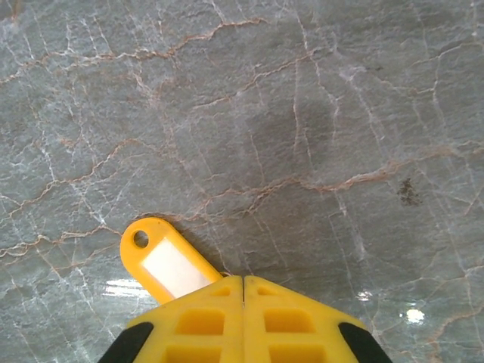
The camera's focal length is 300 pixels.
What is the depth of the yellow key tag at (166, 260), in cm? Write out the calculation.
Actual span ≈ 2.2 cm
Endpoints: (142, 285), (186, 241)
Span in pixels = √((186 − 142)² + (285 − 241)²) = 62 px
Distance = focal length × actual span ÷ span in pixels = 300 × 2.2 ÷ 62 = 10.6 cm
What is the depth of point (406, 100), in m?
0.088
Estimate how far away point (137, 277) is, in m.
0.102
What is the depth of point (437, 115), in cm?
8.7
